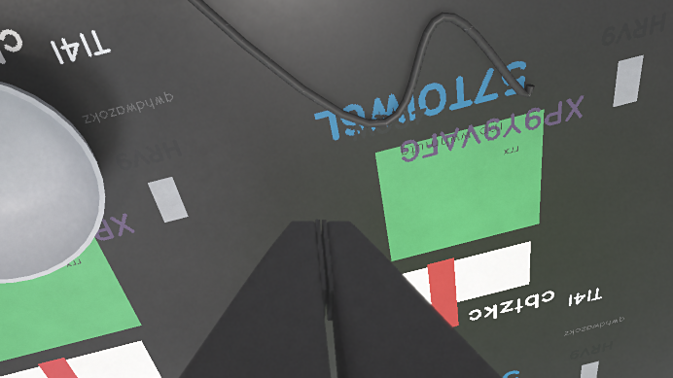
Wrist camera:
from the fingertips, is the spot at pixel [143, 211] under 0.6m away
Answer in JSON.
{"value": true}
